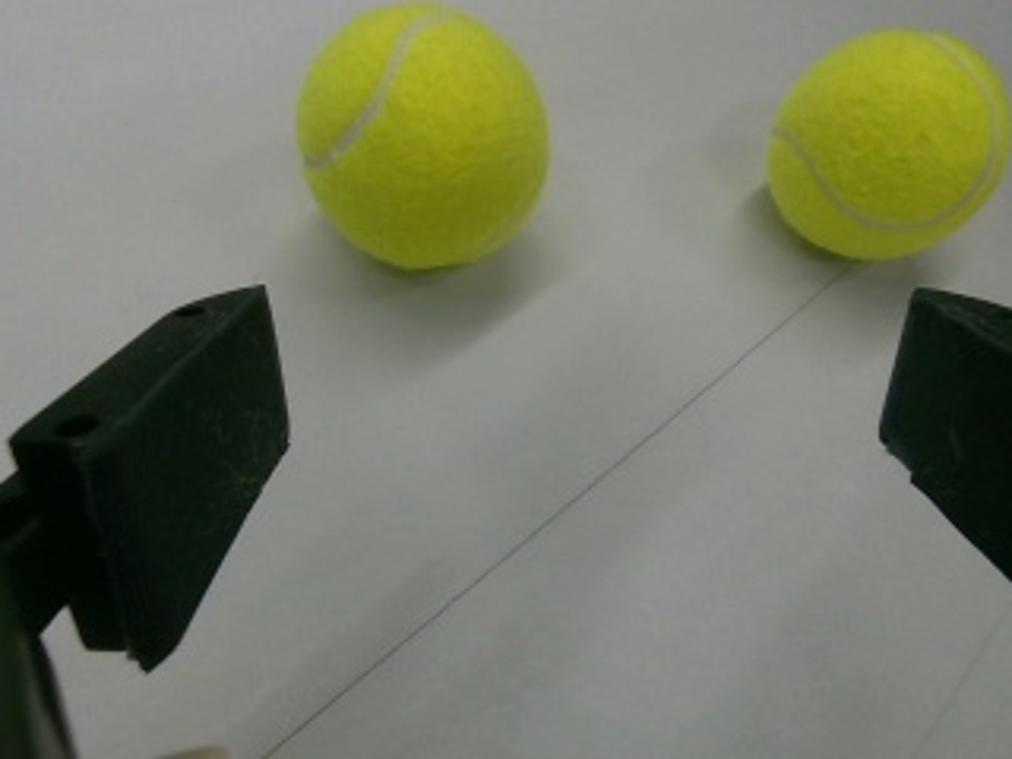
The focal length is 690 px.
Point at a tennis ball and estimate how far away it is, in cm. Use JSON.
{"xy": [422, 109], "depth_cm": 15.1}
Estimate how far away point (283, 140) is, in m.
0.222
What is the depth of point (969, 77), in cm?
17.9
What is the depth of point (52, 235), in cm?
19.2
